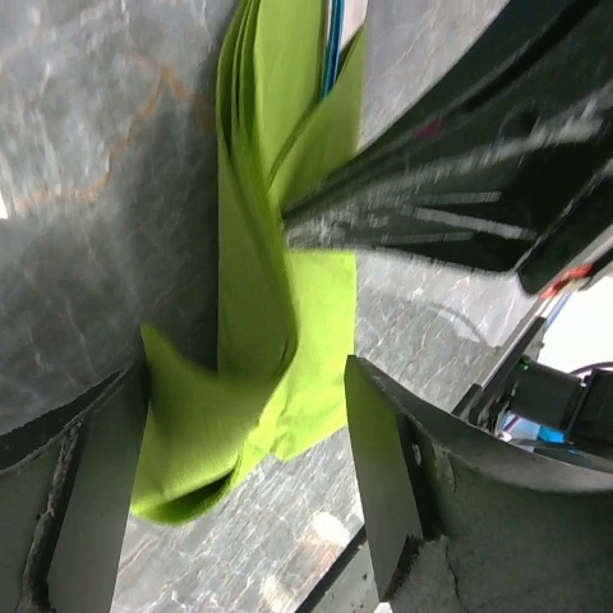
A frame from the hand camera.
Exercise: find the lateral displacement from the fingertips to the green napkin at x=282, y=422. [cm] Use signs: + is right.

1.5

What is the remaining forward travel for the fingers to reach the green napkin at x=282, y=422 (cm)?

1.5

